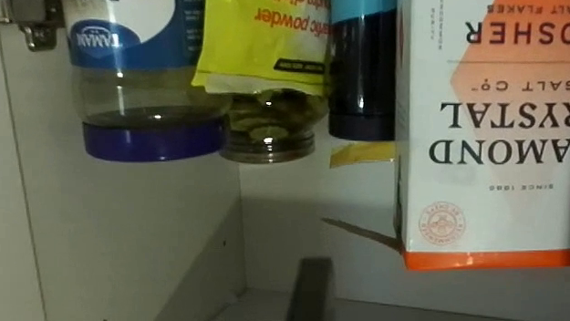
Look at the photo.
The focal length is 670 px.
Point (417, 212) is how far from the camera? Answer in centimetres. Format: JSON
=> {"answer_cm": 37.1}
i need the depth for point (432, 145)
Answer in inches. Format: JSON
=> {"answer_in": 14.4}
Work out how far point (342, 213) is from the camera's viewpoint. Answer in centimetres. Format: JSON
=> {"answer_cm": 68.1}
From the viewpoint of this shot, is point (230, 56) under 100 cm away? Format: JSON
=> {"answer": true}
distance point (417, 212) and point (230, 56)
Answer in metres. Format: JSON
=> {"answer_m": 0.153}
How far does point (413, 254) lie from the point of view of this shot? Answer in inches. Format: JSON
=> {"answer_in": 14.8}
